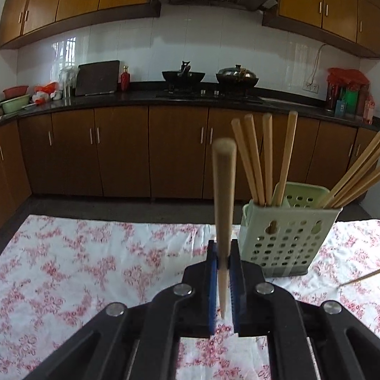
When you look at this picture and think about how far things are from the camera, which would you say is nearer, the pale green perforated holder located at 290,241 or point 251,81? pale green perforated holder located at 290,241
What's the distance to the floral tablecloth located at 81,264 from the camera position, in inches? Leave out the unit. 13.0
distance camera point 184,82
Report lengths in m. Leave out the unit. 1.384
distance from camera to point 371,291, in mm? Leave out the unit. 257
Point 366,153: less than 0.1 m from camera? no
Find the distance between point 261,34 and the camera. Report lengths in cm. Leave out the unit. 147.7
